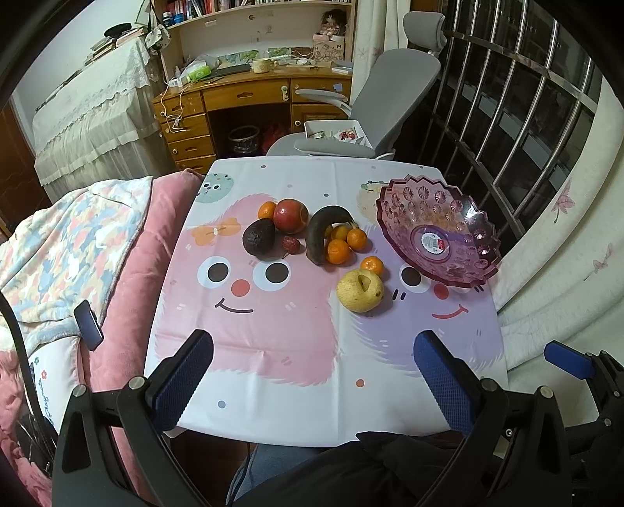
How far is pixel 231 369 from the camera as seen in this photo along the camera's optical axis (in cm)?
33.4

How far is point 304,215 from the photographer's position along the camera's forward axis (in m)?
0.444

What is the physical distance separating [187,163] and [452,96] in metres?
1.571

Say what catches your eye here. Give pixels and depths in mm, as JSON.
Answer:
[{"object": "yellow pear", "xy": [360, 291], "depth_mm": 341}, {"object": "table", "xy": [273, 351], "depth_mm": 351}, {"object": "small red fruit", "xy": [291, 245], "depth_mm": 427}, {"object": "dark banana", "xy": [321, 233], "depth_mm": 402}, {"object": "pink quilted bed", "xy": [135, 286], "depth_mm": 550}, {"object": "red apple", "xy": [291, 215], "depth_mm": 423}]

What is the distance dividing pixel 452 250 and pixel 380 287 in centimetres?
23.0

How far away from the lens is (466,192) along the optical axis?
636mm

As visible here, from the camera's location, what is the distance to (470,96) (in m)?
0.498

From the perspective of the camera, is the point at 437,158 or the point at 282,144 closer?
the point at 437,158

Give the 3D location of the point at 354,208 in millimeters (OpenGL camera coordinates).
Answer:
(97, 122, -507)

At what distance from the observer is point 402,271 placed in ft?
1.390

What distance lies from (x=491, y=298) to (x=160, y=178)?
45.03 inches

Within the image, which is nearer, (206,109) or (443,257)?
(443,257)

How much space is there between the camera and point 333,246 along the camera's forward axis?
1.343ft

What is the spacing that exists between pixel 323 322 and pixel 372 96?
873mm

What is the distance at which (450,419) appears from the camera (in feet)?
0.217

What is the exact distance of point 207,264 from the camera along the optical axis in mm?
433

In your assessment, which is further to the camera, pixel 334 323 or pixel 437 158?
pixel 437 158

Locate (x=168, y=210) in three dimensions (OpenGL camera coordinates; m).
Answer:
(-0.475, 0.180, -0.687)
